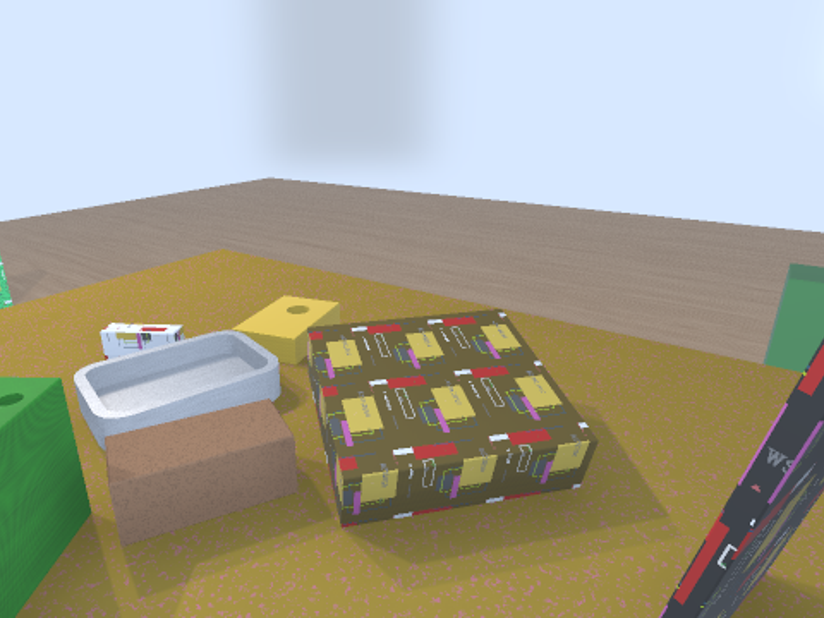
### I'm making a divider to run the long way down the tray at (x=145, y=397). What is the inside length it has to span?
Approx. 111 mm.

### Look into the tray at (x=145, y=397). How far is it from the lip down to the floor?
Approx. 17 mm.

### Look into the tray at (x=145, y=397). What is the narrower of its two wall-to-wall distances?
Approx. 75 mm.

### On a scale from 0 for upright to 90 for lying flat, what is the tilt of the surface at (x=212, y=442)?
Approx. 90 deg.

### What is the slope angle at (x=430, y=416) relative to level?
Approx. 14 deg.

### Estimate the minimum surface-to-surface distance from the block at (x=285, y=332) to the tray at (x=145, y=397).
Approx. 7 mm.

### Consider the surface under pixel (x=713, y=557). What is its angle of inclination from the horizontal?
Approx. 90 deg.

